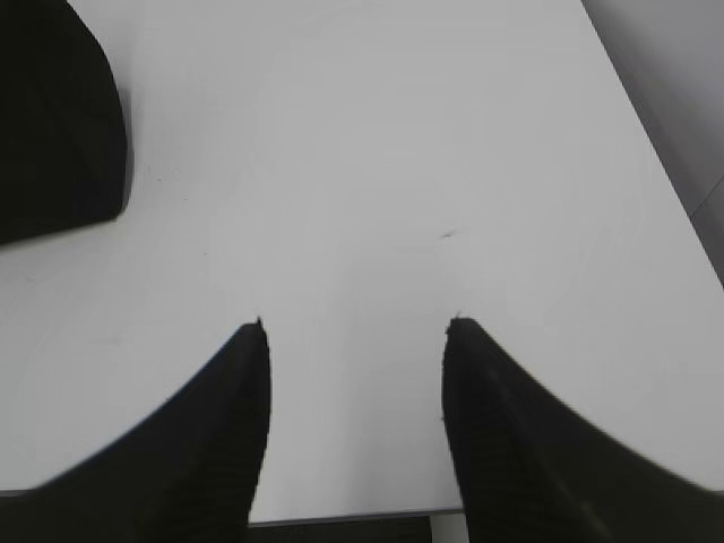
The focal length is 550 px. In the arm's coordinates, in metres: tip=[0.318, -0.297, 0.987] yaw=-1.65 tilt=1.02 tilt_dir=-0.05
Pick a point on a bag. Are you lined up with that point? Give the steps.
Bag: pixel (58, 123)
Going straight down, the gripper lands at: (370, 518)
Error right in the picture ≈ -0.180 m
Error up in the picture ≈ 0.204 m
Picture right, in the arm's axes = (cos(yaw), sin(yaw)) = (cos(-1.65), sin(-1.65)) = (-0.079, -0.997)
Picture up, in the arm's axes = (-sin(yaw), cos(yaw)) = (0.997, -0.079)
Move = error right · picture right + error up · picture up = -0.180 · (-0.079, -0.997) + 0.204 · (0.997, -0.079) = (0.218, 0.163) m
Goal = tip + move = (0.318, -0.297) + (0.218, 0.163) = (0.536, -0.134) m
Length of the move = √(0.218² + 0.163²) = 0.272 m
Lined up (within 0.02 m)? 0.272 ≥ 0.02, so no
